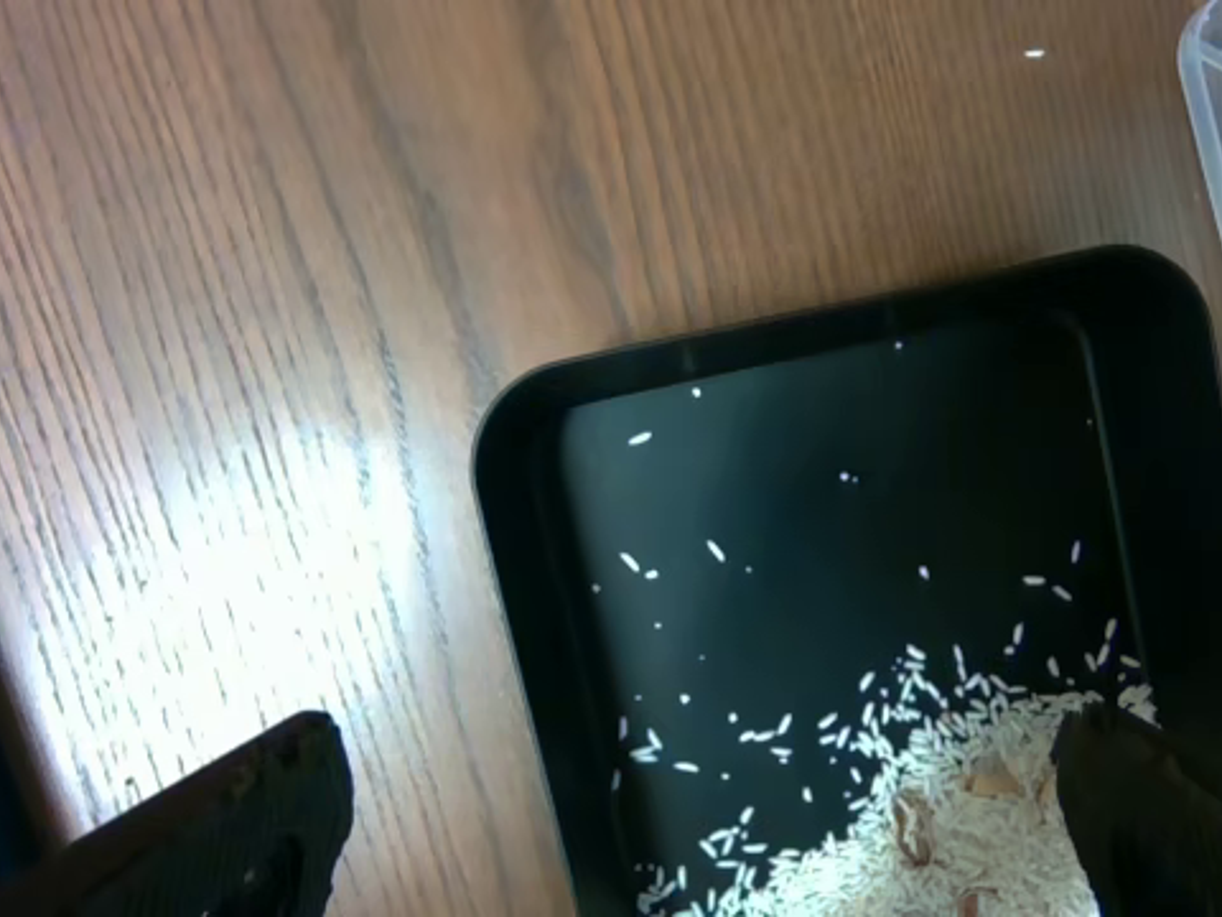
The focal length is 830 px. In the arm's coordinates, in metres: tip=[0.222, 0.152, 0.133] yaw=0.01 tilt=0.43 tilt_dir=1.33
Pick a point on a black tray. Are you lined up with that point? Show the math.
Black tray: pixel (1006, 396)
Where the gripper would land: (637, 556)
Gap right in the image: about 0.108 m
Gap up in the image: about 0.048 m
Image right, in the arm's axes = (cos(yaw), sin(yaw)) = (cos(0.01), sin(0.01)) = (1.000, 0.010)
Image up, in the arm's axes = (-sin(yaw), cos(yaw)) = (-0.010, 1.000)
Move = gap right * image right + gap up * image up = 0.108 * (1.000, 0.010) + 0.048 * (-0.010, 1.000) = (0.108, 0.049) m
New position = tip + move = (0.222, 0.152) + (0.108, 0.049) = (0.330, 0.201) m
Distance to move = sqrt(0.108^2 + 0.049^2) = 0.119 m
Lined up (within 0.02 m)? 0.119 >= 0.02, so no
